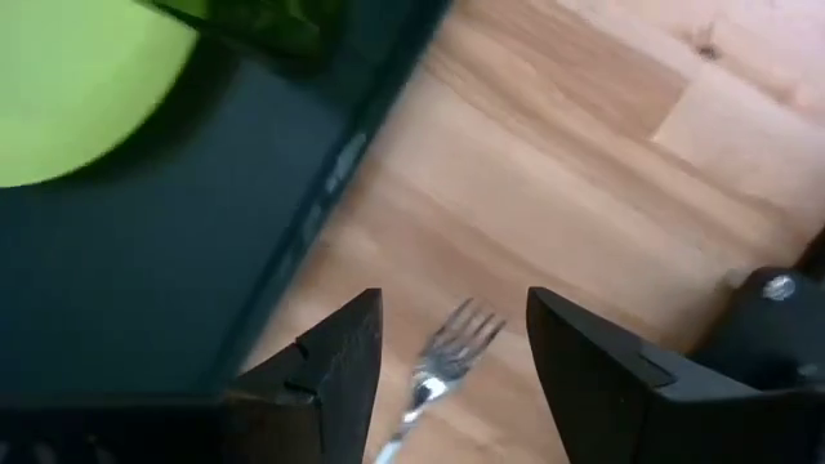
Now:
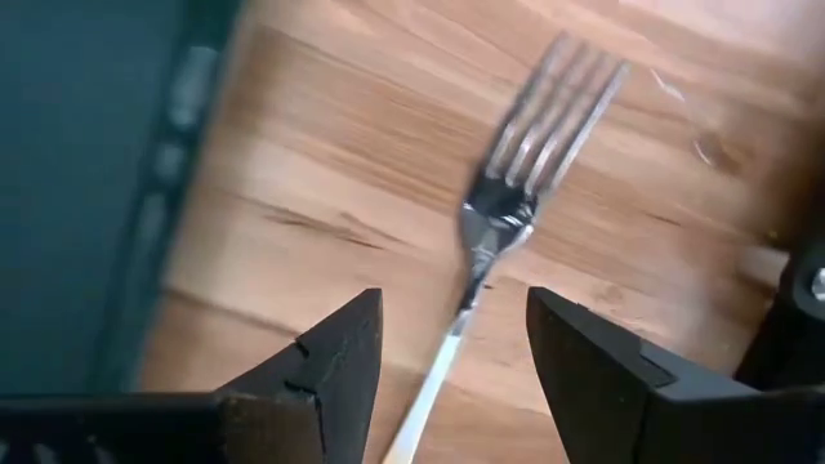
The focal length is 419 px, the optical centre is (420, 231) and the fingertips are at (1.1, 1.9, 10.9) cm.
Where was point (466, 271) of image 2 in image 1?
[412, 400]
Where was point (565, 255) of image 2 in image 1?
[474, 410]
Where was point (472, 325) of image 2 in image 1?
[411, 435]
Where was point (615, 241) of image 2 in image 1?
[508, 409]
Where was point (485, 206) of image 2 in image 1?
[431, 363]
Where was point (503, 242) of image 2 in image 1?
[438, 389]
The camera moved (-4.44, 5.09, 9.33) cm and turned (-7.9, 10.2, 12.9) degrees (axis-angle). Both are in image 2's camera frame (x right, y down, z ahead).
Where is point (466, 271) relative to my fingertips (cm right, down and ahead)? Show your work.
Same point in image 1: (412, 400)
Lens distortion: small
Corrected for the turn = (412, 400) rotated by (7.9, -10.2, -12.9) degrees = (370, 344)
Shift in x = 370 - 466 = -96 px
Pixels from centre = 370 - 420 = -50 px
Depth = (focal length · move right - pixels from centre · move ahead) / shift = (419 · (-4.44) - (-50) · 9.33) / (-96) = (-1860.36 - (-466.5)) / (-96) = -1393.86 / (-96) = 14.5 cm
Right of the camera = (x - centre x) · depth / focal length = (466 - 420) · 14.5 / 419 = 1.6 cm
Down from the camera = (y - centre y) · depth / focal length = (271 - 231) · 14.5 / 419 = 1.4 cm
From the fingertips = (right, down, depth) - fingertips = (1.6, 1.4, 14.5) - (1.1, 1.9, 10.9) = (0.5, -0.5, 3.6) cm
Between the fingers? no
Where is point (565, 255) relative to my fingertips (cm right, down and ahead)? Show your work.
Same point in image 1: (474, 410)
Lens distortion: small
Corrected for the turn = (474, 410) rotated by (7.9, -10.2, -12.9) degrees = (429, 336)
Shift in x = 429 - 565 = -136 px
Pixels from centre = 429 - 420 = 9 px
Depth = (focal length · move right - pixels from centre · move ahead) / shift = (419 · (-4.44) - 9 · 9.33) / (-136) = (-1860.36 - 83.97) / (-136) = -1944.33 / (-136) = 14.3 cm
Right of the camera = (x - centre x) · depth / focal length = (565 - 420) · 14.3 / 419 = 4.9 cm
Down from the camera = (y - centre y) · depth / focal length = (255 - 231) · 14.3 / 419 = 0.8 cm
From the fingertips = (right, down, depth) - fingertips = (4.9, 0.8, 14.3) - (1.1, 1.9, 10.9) = (3.8, -1.1, 3.4) cm
Between the fingers? no
